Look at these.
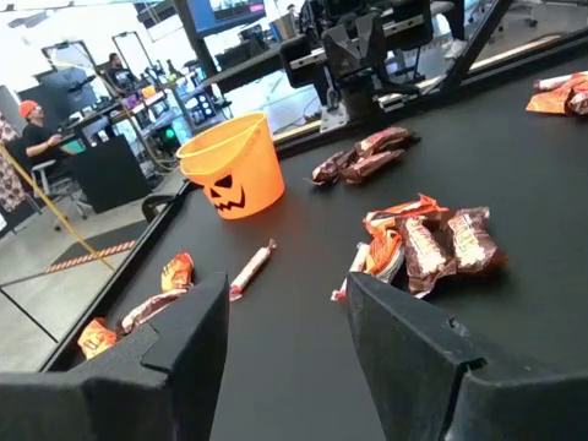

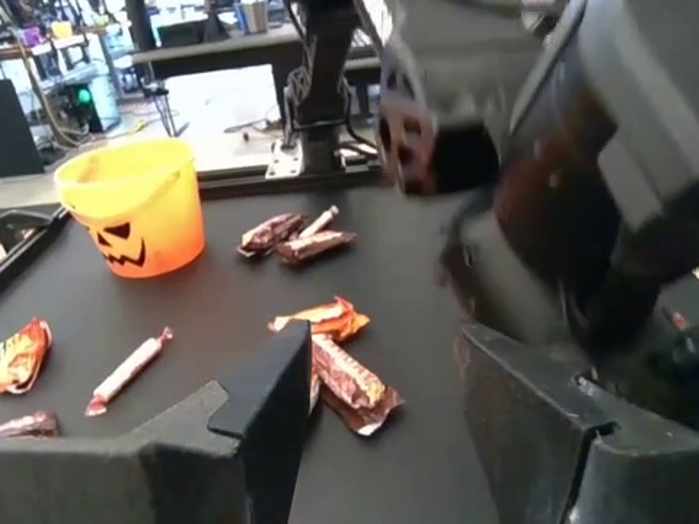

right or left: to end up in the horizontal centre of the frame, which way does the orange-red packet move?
right
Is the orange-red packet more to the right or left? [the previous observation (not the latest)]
left
